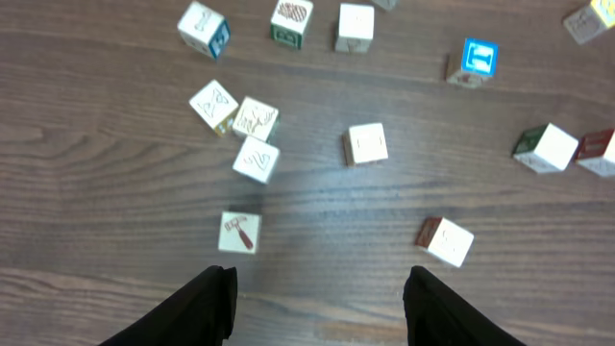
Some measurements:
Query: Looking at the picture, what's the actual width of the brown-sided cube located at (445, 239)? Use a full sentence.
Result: The brown-sided cube located at (445, 239) has a width of 1.7 in.
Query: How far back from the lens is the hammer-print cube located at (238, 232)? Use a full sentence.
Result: Relative to the camera, the hammer-print cube located at (238, 232) sits at a depth of 9.8 in.
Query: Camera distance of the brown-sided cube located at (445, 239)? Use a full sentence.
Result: The picture puts the brown-sided cube located at (445, 239) at a depth of 10.1 in.
